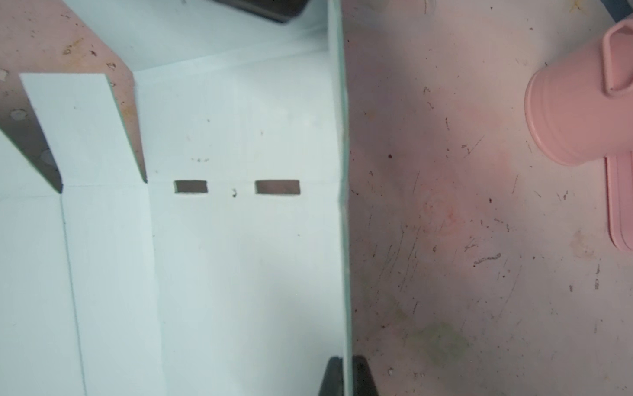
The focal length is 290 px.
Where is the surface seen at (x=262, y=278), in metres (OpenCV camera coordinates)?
(-0.023, 0.034, 0.133)

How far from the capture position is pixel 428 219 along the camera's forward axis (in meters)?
0.220

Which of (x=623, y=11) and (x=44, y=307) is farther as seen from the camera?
(x=623, y=11)

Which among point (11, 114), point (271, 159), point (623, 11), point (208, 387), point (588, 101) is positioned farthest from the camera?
point (623, 11)

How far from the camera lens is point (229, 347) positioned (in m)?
0.144

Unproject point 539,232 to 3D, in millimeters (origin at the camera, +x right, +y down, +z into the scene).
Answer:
(197, 28, 240)

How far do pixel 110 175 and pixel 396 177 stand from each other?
0.176m

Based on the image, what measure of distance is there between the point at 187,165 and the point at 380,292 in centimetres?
14.5

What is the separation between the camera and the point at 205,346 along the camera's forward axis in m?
0.150

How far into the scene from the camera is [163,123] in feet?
0.520

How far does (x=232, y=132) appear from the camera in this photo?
137mm

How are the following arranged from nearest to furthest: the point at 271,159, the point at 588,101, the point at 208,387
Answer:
the point at 271,159
the point at 208,387
the point at 588,101

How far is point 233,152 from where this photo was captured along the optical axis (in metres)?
0.138

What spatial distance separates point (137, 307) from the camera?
0.158m

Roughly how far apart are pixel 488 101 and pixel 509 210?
91 millimetres

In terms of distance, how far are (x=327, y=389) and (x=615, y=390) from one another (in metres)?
0.331

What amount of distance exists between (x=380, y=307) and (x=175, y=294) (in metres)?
0.130

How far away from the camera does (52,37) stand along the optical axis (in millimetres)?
189

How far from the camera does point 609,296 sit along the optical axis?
24.7 cm

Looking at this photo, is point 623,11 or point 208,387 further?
point 623,11

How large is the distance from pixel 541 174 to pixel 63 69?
358mm

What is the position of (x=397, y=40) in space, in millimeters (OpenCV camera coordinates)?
(68, -120, 237)

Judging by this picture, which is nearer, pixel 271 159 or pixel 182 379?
pixel 271 159
